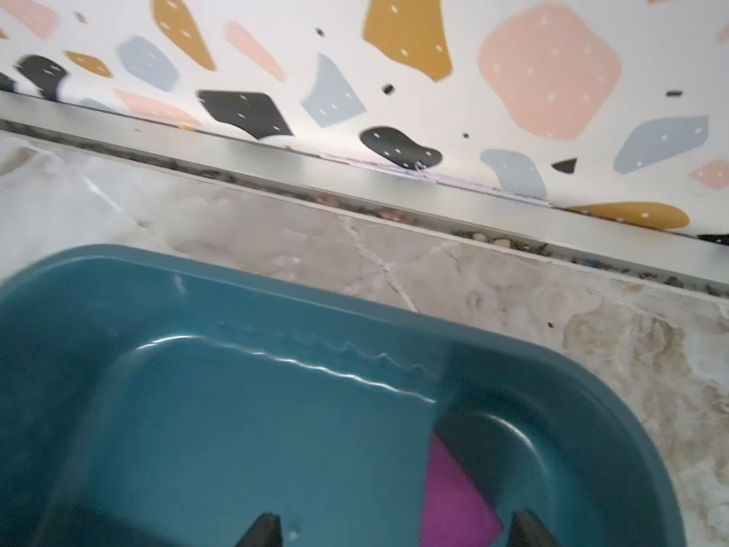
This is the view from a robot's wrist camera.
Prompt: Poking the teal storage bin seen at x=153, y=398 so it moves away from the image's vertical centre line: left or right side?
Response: right

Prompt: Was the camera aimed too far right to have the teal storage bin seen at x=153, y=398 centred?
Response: yes

